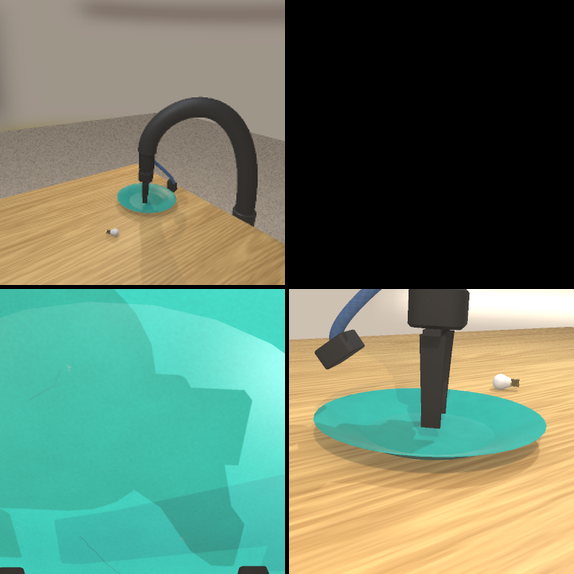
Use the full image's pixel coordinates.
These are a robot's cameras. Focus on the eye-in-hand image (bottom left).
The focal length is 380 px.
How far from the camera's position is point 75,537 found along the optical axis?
0.11 meters

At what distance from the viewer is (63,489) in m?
0.10

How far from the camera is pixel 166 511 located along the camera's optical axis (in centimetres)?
10.6

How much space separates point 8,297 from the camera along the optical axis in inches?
2.80

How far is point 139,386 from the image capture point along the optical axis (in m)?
0.08

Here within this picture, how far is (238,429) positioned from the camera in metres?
0.09

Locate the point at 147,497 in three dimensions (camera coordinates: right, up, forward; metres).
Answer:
(0.001, -0.018, 0.103)

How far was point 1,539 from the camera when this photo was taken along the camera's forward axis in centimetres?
11.5

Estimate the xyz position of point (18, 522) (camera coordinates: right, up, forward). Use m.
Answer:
(-0.036, -0.027, 0.110)

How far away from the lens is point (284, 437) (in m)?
0.09

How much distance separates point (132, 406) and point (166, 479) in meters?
0.02

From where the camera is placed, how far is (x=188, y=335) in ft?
0.25

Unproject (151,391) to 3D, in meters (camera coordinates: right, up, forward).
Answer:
(0.002, 0.009, 0.083)
